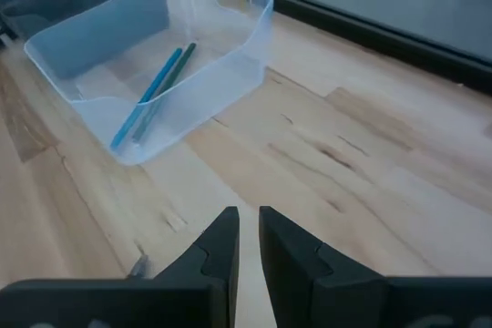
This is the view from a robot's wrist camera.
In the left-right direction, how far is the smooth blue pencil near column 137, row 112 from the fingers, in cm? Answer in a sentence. The side offset from the fingertips to the smooth blue pencil near column 137, row 112 works out to 7.3 cm to the left.
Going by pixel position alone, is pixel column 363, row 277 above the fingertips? No.
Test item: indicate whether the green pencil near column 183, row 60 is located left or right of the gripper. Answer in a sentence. With the gripper as reference, the green pencil near column 183, row 60 sits to the left.
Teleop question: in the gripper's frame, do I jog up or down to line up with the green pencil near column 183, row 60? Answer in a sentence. For pointing at the green pencil near column 183, row 60, the required vertical shift in the gripper's own frame is up.
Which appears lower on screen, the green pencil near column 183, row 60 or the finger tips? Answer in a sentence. The finger tips are lower in the photo.
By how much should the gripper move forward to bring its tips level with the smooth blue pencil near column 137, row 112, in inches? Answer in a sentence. Along where the gripper points, the separation between its tips and the smooth blue pencil near column 137, row 112 is 4.9 in.
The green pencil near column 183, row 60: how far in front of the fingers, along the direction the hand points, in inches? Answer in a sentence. Measured along the approach axis, the fingertips are short of the green pencil near column 183, row 60 by 10.5 in.
